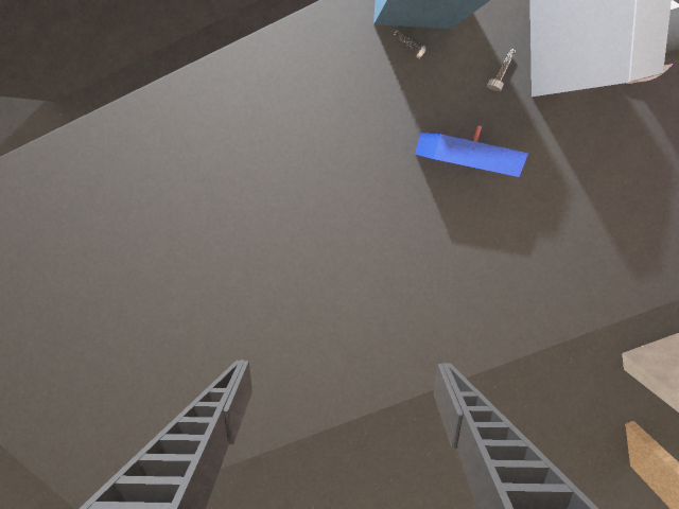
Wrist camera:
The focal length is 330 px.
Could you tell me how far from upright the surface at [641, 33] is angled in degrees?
90
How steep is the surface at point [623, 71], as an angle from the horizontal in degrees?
90
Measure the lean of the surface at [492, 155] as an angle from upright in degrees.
90
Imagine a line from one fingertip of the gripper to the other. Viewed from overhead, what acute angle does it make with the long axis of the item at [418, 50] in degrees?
32
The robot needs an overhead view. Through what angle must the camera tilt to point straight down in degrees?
21
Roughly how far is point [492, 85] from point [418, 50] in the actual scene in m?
0.11
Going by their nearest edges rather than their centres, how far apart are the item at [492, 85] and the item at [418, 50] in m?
0.09
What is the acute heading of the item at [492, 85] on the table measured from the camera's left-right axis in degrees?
67
